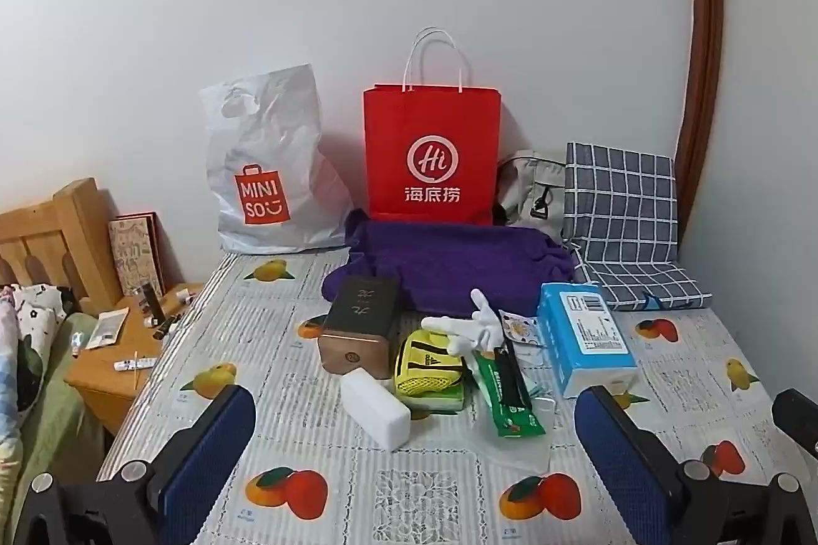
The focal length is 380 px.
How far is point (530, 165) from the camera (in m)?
0.655
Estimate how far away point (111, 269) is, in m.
0.782
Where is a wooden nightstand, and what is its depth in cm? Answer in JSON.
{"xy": [108, 390], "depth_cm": 57.5}
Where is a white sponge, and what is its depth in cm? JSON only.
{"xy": [382, 416], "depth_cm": 34.0}
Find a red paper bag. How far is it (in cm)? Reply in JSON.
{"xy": [430, 139], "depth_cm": 61.0}
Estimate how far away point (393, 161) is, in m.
0.633
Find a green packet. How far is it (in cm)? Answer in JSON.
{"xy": [514, 421], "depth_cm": 37.7}
